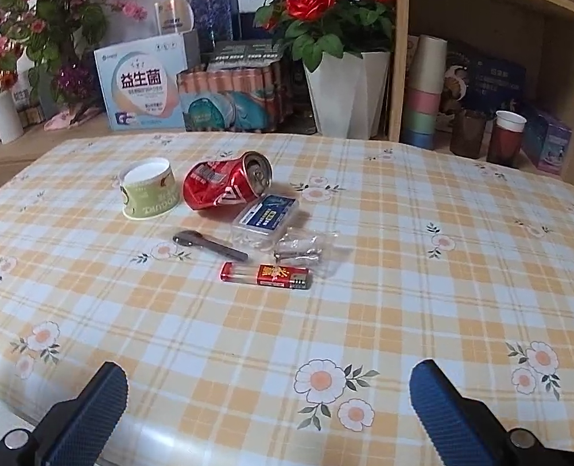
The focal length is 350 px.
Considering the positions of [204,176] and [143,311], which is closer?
[143,311]

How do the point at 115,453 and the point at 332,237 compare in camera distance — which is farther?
the point at 332,237

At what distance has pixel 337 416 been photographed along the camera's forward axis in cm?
22.6

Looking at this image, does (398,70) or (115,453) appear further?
(398,70)

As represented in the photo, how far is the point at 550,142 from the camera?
0.594 meters

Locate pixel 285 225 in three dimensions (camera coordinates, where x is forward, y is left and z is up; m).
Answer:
(0.381, 0.001, 0.008)

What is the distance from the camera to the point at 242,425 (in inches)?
8.74

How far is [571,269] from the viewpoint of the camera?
1.137 ft

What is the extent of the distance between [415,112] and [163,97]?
0.564 metres

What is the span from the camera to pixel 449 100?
72.3 centimetres

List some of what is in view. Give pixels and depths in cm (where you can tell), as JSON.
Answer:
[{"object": "green paper cup", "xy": [149, 188], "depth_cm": 41.9}, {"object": "crushed red can", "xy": [227, 182], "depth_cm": 38.8}, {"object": "red tube", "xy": [265, 274], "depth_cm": 33.4}, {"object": "blue label", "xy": [267, 221], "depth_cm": 37.5}, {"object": "black spoon", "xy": [210, 243], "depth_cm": 37.9}, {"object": "crumpled clear wrapper", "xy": [299, 248]}]

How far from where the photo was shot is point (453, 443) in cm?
7.3

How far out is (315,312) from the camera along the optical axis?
30.7 cm

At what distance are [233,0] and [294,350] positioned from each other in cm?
82.0

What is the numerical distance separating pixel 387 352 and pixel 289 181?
299 millimetres

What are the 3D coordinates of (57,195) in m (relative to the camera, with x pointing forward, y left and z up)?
(0.512, 0.391, 0.074)

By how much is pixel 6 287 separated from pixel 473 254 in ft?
1.859

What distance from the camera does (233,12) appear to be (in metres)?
0.742
